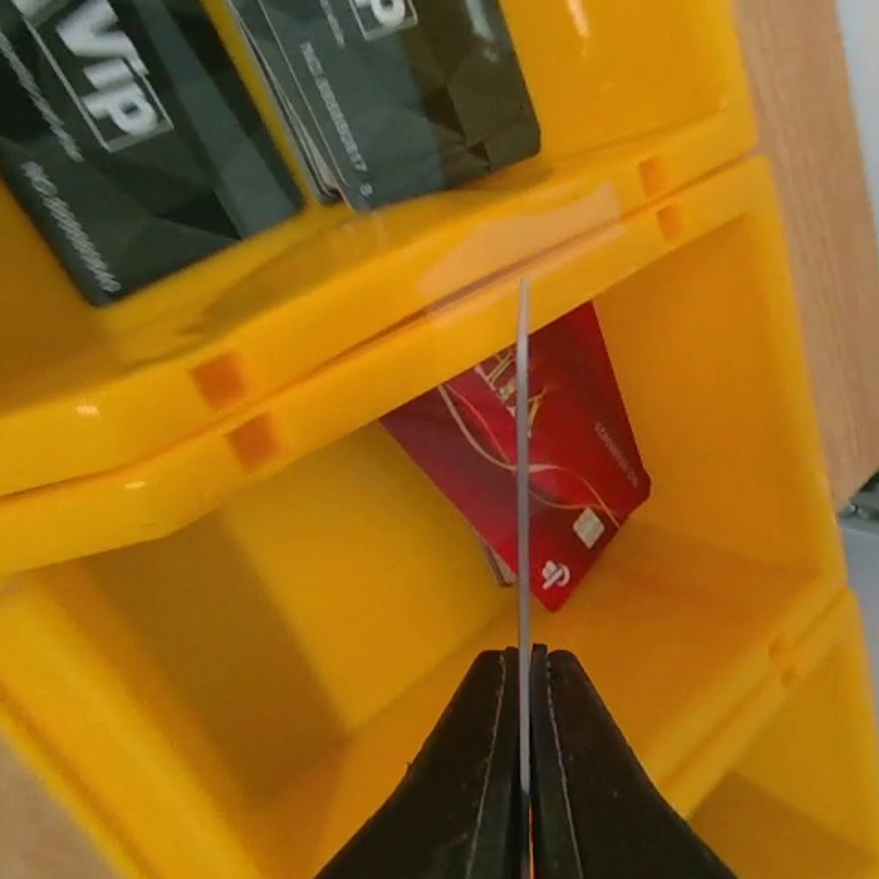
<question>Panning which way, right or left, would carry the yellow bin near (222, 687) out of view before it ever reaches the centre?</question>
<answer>right</answer>
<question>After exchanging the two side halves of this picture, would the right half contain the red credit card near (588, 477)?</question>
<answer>no</answer>
